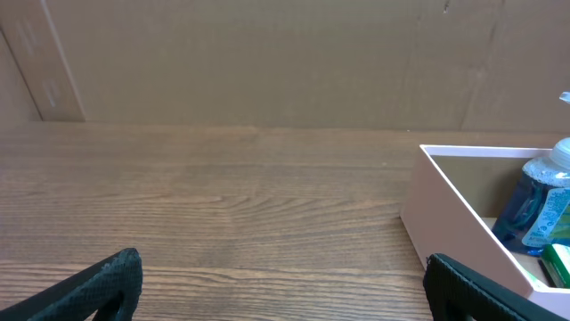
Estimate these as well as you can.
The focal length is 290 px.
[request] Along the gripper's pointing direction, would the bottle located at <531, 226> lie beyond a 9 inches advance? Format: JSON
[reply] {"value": false}
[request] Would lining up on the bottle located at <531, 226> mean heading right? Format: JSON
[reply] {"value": true}
